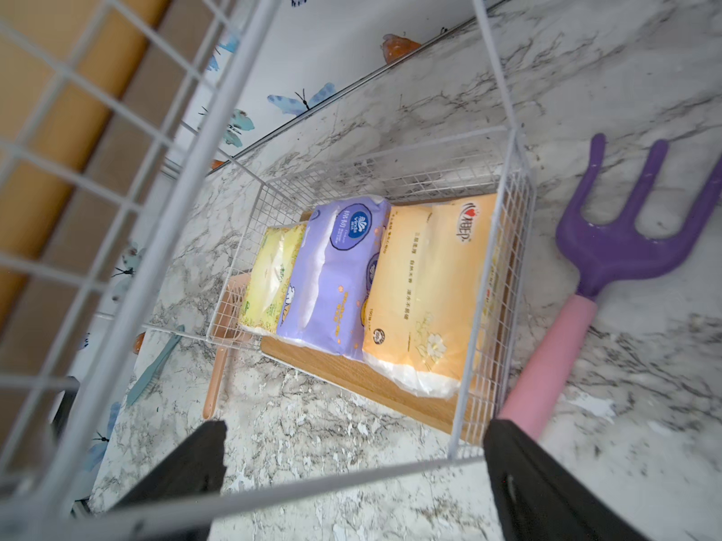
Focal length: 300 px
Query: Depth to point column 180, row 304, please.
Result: 0.610 metres
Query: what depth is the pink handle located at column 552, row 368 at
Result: 0.202 metres
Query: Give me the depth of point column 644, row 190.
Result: 0.217 metres
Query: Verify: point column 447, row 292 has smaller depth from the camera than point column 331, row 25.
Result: Yes
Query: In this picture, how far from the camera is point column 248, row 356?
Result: 0.422 metres
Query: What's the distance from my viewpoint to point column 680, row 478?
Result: 0.169 metres
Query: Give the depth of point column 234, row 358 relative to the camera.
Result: 0.441 metres
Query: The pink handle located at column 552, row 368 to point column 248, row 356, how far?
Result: 0.362 metres
